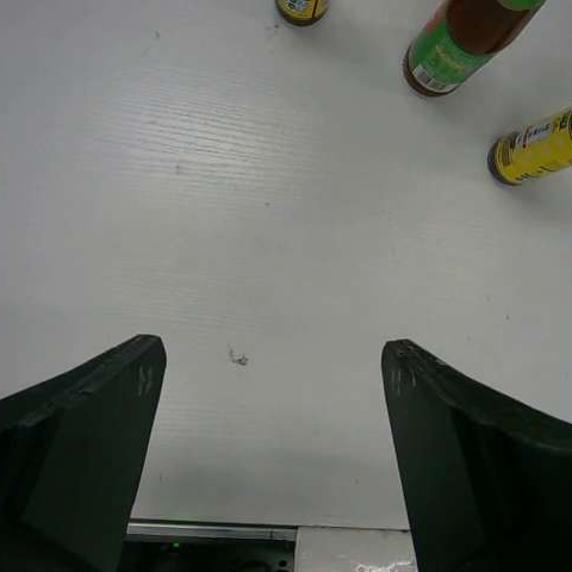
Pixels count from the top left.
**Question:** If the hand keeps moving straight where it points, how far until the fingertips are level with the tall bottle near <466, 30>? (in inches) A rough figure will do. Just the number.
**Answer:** 9

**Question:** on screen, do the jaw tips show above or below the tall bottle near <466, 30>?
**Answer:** below

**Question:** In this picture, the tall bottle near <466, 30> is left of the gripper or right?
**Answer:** right

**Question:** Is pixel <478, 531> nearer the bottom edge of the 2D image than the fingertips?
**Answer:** yes

